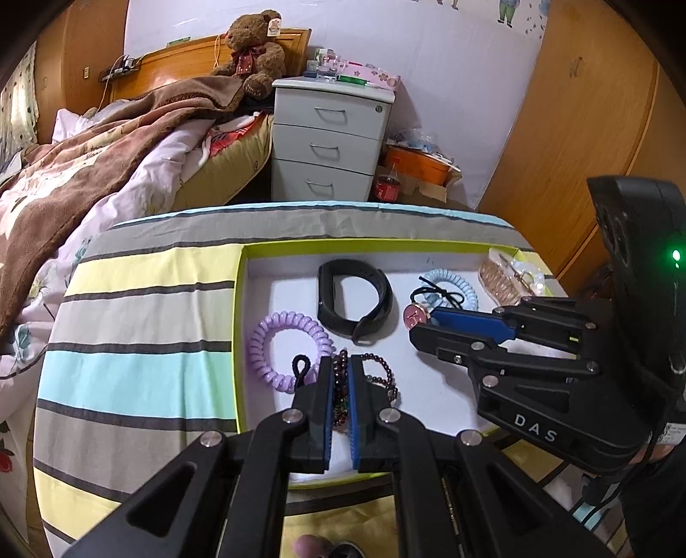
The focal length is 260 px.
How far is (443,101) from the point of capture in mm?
933

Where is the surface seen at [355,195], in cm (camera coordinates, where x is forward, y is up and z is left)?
(94.8, 37.8, -6.2)

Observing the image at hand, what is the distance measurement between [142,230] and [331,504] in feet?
0.954

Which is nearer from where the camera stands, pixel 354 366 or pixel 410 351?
pixel 354 366

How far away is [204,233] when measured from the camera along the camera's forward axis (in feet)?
0.727

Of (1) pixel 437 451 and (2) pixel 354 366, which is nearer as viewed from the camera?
(1) pixel 437 451

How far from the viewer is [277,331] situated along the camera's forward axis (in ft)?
0.553

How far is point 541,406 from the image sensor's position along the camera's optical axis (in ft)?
0.236

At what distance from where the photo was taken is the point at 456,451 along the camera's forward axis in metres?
0.062

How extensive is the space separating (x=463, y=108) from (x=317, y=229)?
4.100 feet

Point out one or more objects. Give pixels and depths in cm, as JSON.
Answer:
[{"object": "striped cloth", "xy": [142, 326], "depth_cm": 15.2}, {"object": "tray", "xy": [240, 309], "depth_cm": 14.8}]

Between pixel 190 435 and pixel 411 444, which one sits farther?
pixel 190 435

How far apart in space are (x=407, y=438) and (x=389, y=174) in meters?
1.073

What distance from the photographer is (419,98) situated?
949 millimetres

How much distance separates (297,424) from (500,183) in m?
1.371

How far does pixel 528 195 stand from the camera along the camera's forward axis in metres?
0.777

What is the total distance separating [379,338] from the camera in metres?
0.179

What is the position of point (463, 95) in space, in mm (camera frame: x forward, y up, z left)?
(885, 952, -594)
